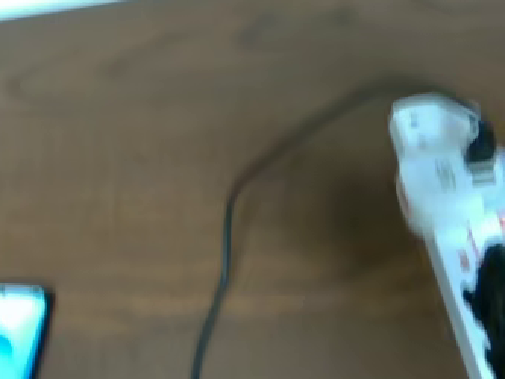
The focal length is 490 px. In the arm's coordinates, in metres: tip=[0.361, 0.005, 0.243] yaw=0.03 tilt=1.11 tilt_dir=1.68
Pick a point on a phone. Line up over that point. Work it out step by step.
Phone: at (17, 303)
Spot straight below the gripper: below the image
Offset right in the image ≈ -0.178 m
Offset up in the image ≈ 0.085 m
Image right, in the arm's axes = (cos(yaw), sin(yaw)) = (cos(0.03), sin(0.03)) = (1.000, 0.030)
Image up, in the arm's axes = (-sin(yaw), cos(yaw)) = (-0.030, 1.000)
Move = offset right × image right + offset up × image up = -0.178 × (1.000, 0.030) + 0.085 × (-0.030, 1.000) = (-0.181, 0.080) m
Goal = tip + move = (0.361, 0.005) + (-0.181, 0.080) = (0.180, 0.085) m
Distance to move = √((-0.181)² + 0.080²) = 0.198 m
Lined up already (within 0.02 m)? 0.198 ≥ 0.02, so no
